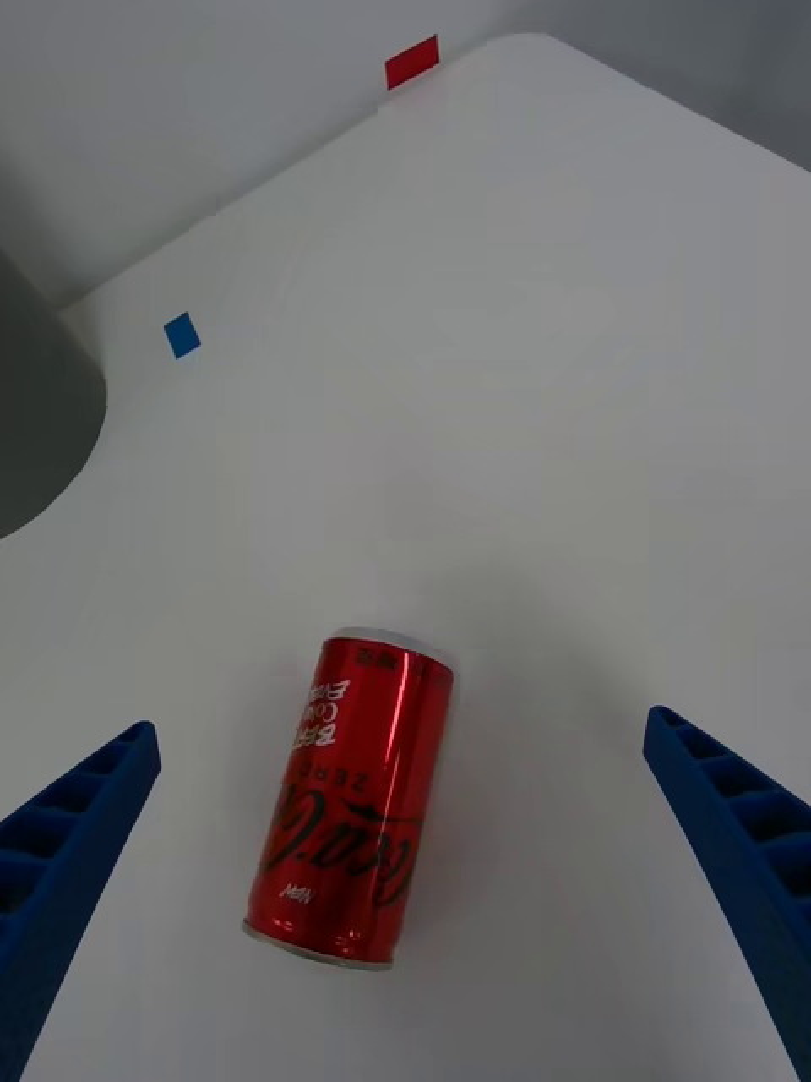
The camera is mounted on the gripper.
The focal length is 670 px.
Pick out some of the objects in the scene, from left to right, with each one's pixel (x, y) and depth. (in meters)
1. gray cylinder: [53, 394], 0.369 m
2. blue tape piece: [183, 337], 0.427 m
3. red soda can: [337, 864], 0.206 m
4. red tape piece: [414, 61], 0.478 m

